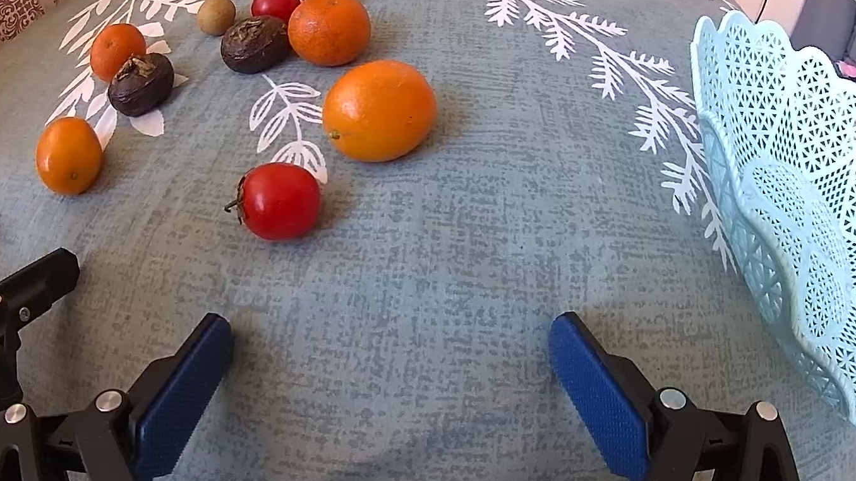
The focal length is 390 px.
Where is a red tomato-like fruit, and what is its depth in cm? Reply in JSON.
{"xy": [277, 202], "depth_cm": 11.7}
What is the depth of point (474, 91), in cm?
16.6
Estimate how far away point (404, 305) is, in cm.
11.3
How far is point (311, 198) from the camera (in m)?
0.122
